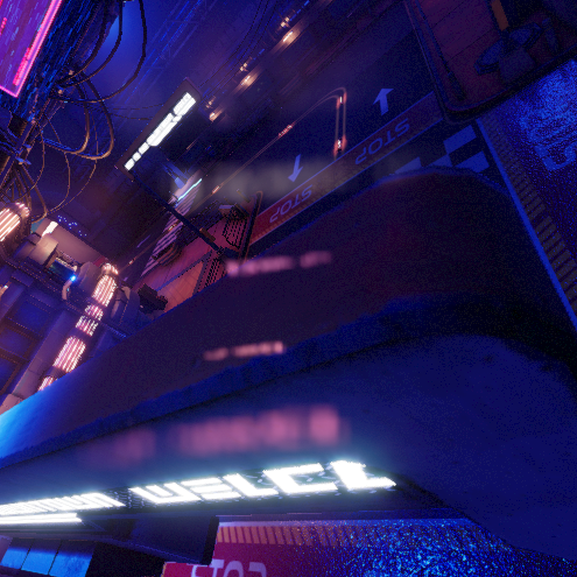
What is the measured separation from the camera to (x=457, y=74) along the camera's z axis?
52.3ft

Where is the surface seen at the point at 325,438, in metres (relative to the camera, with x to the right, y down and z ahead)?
(0.05, 0.23, 0.55)

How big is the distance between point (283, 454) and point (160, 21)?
176 ft

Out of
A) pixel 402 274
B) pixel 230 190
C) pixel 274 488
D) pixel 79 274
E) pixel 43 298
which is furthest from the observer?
pixel 230 190

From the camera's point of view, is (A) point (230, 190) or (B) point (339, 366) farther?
(A) point (230, 190)

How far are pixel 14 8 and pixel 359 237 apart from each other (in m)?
18.4

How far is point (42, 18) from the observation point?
13214 mm

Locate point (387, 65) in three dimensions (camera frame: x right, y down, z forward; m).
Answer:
(5.39, -12.29, 22.20)

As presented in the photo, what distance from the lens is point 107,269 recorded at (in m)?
17.7

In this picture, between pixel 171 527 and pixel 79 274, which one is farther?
pixel 79 274

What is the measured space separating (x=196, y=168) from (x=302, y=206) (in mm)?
28277

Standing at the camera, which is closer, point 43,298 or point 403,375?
point 403,375

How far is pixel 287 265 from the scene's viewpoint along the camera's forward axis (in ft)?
1.82

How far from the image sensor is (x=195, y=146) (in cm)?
4175

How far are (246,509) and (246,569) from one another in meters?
9.84

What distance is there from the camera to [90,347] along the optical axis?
1564 centimetres

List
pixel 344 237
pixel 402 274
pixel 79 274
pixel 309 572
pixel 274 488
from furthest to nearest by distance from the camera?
pixel 79 274 → pixel 309 572 → pixel 274 488 → pixel 344 237 → pixel 402 274

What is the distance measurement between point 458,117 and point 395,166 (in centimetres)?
253

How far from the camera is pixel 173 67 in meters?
35.6

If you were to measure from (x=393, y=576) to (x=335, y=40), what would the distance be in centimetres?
3714

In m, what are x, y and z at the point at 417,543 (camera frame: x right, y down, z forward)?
(2.38, 4.74, 6.81)

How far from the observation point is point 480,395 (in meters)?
0.42

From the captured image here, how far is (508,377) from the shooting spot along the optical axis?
1.26 feet
